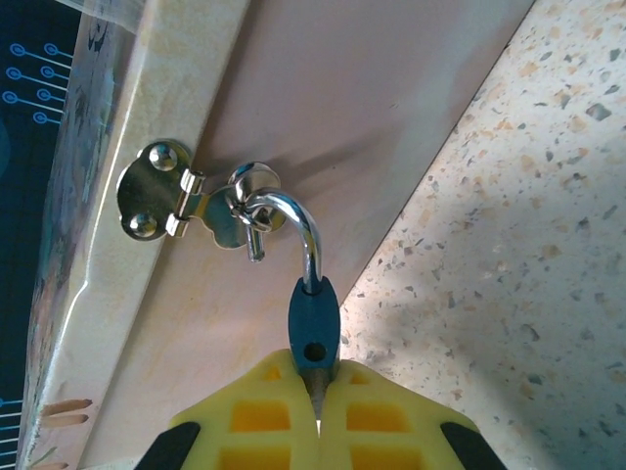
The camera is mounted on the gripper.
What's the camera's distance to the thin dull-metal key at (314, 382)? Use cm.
Approx. 7.9 cm.

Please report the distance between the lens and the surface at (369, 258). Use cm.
Approx. 13.2 cm.

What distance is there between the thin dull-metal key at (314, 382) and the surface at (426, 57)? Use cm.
Approx. 8.1 cm.

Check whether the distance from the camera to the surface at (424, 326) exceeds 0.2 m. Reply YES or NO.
NO.

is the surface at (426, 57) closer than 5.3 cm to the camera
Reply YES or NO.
NO.

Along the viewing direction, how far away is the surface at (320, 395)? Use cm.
Approx. 7.7 cm.

